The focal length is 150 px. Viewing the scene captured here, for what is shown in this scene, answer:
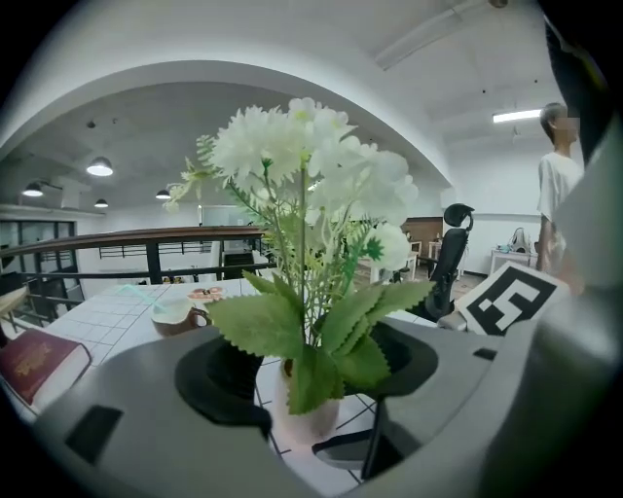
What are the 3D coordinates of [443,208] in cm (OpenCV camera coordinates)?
(325.9, -96.2, 281.8)

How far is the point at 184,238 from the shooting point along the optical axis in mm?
606

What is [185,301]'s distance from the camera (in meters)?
0.255

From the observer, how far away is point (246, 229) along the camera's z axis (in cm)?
73.8

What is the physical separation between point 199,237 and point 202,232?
0.108ft

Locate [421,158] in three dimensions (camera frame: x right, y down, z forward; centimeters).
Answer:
(170.3, -138.7, 174.0)

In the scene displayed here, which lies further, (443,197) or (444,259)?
(443,197)

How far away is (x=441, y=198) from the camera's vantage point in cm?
282.1

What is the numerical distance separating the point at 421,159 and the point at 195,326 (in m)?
2.943

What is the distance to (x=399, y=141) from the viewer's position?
1456 millimetres

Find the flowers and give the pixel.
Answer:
[302, 164]

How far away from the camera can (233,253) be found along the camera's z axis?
554.3 centimetres

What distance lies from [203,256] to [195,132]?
135.99 inches

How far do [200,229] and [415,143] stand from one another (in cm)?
255.8

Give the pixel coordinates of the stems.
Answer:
[302, 291]

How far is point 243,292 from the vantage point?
1.577 ft

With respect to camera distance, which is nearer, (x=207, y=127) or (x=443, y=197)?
(x=207, y=127)

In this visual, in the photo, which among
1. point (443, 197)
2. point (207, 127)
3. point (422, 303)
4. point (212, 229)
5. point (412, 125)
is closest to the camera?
point (212, 229)

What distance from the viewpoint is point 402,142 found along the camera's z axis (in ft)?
4.808
